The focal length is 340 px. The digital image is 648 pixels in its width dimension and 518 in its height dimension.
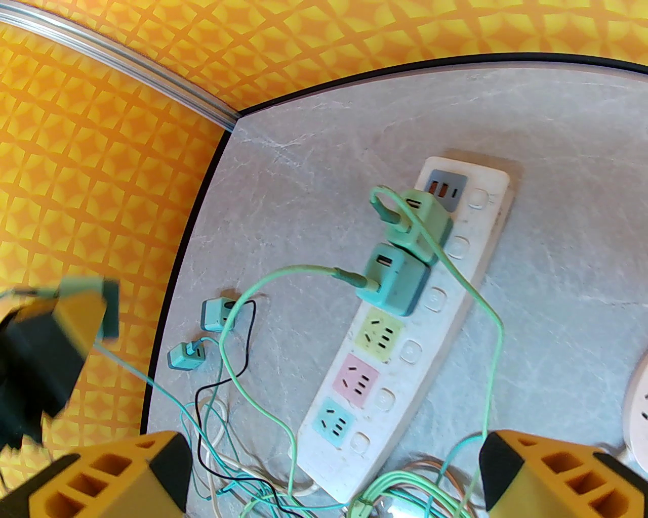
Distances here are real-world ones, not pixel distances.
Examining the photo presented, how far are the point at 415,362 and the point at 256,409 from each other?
0.215 metres

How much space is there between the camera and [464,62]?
31.0 cm

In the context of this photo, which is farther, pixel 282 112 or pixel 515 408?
pixel 282 112

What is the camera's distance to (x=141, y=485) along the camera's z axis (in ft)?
0.198

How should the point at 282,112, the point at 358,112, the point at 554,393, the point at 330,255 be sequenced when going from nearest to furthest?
the point at 554,393 < the point at 330,255 < the point at 358,112 < the point at 282,112

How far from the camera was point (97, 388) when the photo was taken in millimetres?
506

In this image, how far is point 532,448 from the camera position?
71mm

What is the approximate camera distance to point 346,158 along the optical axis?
0.373 meters

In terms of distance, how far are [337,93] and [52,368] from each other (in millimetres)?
450

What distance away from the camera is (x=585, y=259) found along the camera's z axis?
19.4 centimetres

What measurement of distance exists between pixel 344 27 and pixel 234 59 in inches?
7.98

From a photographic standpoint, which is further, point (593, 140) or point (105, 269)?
point (105, 269)

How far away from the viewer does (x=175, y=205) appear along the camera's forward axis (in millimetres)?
590

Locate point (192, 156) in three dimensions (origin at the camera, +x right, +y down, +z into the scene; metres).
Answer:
(-0.261, -0.236, 0.593)

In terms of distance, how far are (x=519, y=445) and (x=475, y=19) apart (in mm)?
377

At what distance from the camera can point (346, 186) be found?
0.363m

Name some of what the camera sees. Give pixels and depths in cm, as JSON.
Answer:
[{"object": "white socket strip", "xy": [476, 273], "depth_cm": 22.6}]

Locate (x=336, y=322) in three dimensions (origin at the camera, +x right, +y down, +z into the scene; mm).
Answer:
(10, 43, 325)
